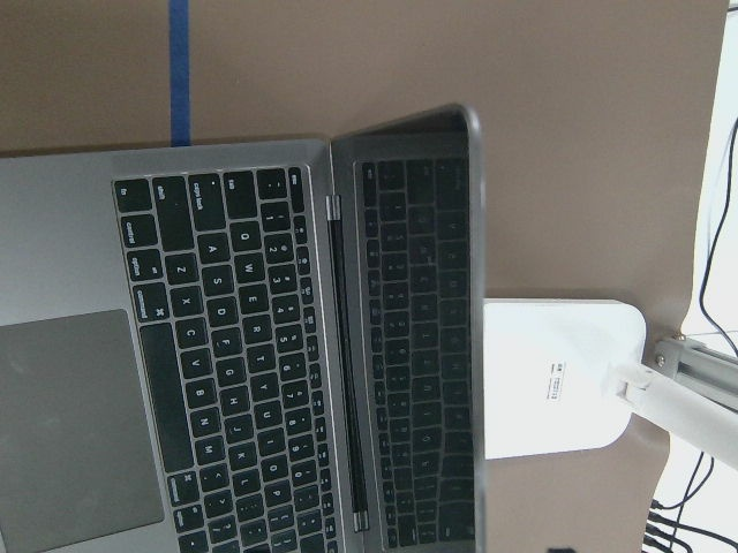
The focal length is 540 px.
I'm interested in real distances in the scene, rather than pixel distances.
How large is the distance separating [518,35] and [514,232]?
0.131m

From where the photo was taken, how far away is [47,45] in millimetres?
270

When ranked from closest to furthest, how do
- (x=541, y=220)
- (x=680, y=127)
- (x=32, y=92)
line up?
(x=32, y=92), (x=541, y=220), (x=680, y=127)

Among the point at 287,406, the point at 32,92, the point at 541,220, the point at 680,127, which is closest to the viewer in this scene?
the point at 32,92

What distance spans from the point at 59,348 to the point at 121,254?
6.2cm

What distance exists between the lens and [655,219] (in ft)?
1.383

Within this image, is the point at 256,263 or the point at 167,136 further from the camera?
the point at 256,263

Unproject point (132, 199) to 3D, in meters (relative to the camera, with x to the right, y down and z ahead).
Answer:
(-0.129, -0.043, 0.292)

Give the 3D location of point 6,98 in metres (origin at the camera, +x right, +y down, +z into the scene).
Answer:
(-0.183, -0.091, 0.268)

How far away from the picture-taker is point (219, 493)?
0.337 meters

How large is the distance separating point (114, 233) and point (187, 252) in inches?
1.54

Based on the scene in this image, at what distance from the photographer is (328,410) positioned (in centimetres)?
35.7

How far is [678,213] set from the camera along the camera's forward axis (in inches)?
16.86

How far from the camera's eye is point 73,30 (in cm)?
27.2

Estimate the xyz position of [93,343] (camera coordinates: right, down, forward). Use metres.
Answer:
(-0.154, 0.036, 0.299)

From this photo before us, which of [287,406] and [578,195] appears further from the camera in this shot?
[578,195]

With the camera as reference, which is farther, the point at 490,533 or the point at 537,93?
the point at 490,533

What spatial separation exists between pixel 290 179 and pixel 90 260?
0.119m

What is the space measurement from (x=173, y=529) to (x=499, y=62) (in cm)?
36.3

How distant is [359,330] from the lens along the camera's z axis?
350 millimetres

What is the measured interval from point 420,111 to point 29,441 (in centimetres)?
29.9

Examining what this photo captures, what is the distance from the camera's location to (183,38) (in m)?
0.289

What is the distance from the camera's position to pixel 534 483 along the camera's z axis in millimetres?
429
